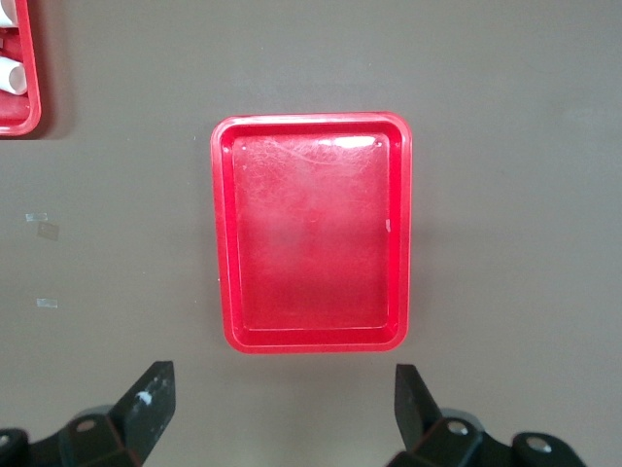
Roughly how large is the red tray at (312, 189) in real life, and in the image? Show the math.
Real size ≈ 33.1 cm
Edge pixels: (310, 115), (317, 351)
Apparent size = √((317 - 310)² + (351 - 115)²) = 236 px
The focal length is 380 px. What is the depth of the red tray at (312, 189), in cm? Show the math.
Distance from the camera = focal length · real size / apparent size = 380 · 33.1 / 236 = 53.3 cm
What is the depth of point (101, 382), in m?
0.593
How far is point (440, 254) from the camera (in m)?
0.549
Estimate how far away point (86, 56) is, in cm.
50.6
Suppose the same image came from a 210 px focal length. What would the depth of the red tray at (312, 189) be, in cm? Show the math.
Distance from the camera = focal length · real size / apparent size = 210 · 33.1 / 236 = 29.5 cm
